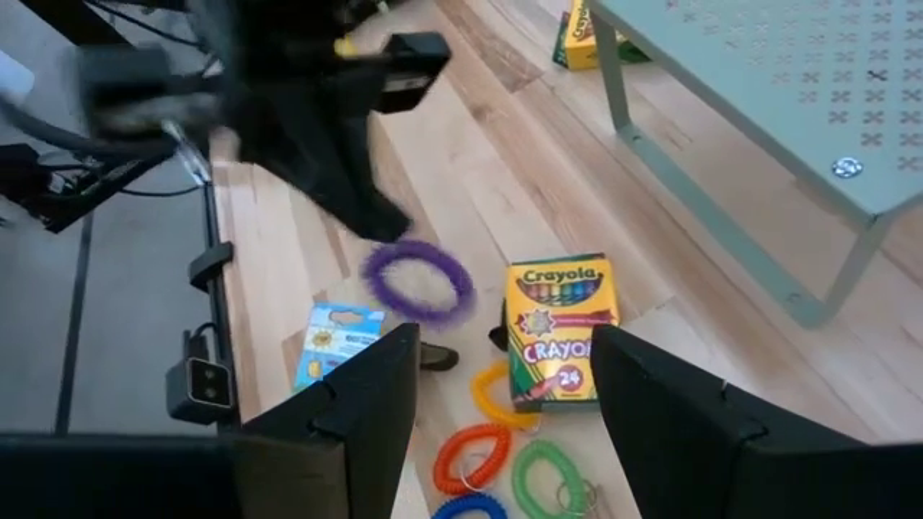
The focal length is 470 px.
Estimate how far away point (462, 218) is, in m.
0.425
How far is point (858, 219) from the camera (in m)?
0.182
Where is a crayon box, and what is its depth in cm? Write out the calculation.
Location: (555, 332)
Edge pixels: (556, 258), (569, 406)
Size in the image = sqrt((569 - 556)^2 + (406 - 258)^2) = 149 px
True size ≈ 10.1 cm
Depth = focal length * true size / size in the image = 470 * 10.1 / 149 = 31.9 cm
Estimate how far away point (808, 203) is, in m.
0.316
